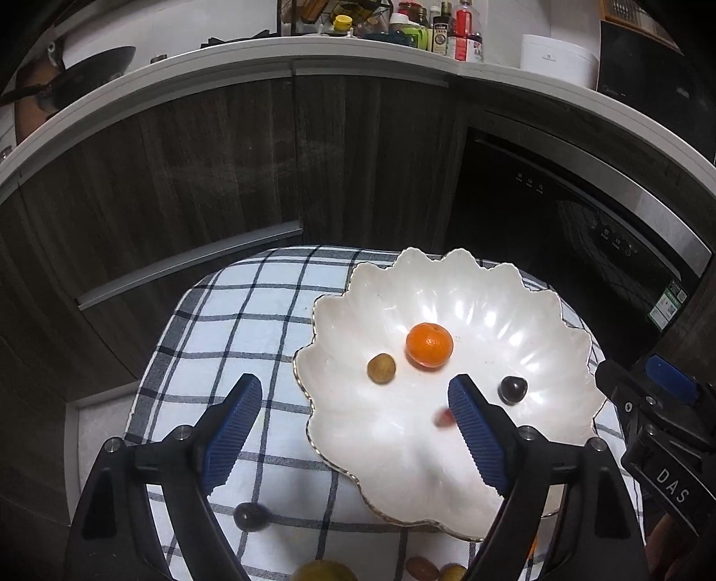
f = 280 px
Toward the brown-yellow fruit at 381,368: must the cloth at 245,319 shift left or right in the frame?
a. left b. right
b. right
Does the white scalloped bowl at 414,470 appear to the left or to the right of the cloth at 245,319 in the frame?
a. right b. left
a. right
Is the brown-yellow fruit at 381,368 narrow enough to fit between fingers with a 5.3 centimetres opening?
a. No b. Yes
b. Yes
Destination is the white scalloped bowl at 414,470. Moving the cloth at 245,319 there: closer to the camera or farther from the camera?
a. closer b. farther
a. closer
Relative to the photo, should the cloth at 245,319 be pushed down or up so it arrives at the white scalloped bowl at 414,470?
a. down b. up
a. down
is the brown-yellow fruit at 381,368 down or up from the white scalloped bowl at 414,470 in the photo? select one
a. down b. up
b. up
